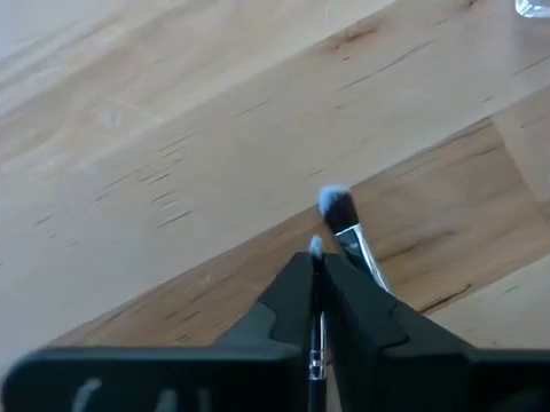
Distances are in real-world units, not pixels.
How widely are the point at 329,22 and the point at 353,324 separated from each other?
7.8 cm

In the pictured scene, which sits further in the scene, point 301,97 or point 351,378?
point 301,97

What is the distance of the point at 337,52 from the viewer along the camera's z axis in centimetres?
9.9

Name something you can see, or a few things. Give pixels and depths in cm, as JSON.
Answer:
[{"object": "thin brush", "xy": [337, 218], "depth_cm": 9.9}]

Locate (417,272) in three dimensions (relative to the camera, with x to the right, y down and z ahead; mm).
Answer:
(38, 18, 97)

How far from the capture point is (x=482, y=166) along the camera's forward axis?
0.10m

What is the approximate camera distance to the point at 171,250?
0.340 ft

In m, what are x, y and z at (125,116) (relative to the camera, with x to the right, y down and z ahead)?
(-0.042, -0.025, 0.105)

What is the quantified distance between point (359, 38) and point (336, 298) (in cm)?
6.8

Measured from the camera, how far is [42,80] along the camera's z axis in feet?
0.35

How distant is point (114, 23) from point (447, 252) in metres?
0.11

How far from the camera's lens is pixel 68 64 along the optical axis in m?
0.11

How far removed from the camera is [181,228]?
104mm

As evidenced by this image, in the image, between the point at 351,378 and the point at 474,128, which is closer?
the point at 351,378

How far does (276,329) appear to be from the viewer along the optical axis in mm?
62

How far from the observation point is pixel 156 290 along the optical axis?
10.4 centimetres

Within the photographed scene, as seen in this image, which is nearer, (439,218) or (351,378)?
(351,378)

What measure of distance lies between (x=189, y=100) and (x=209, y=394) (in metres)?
0.09
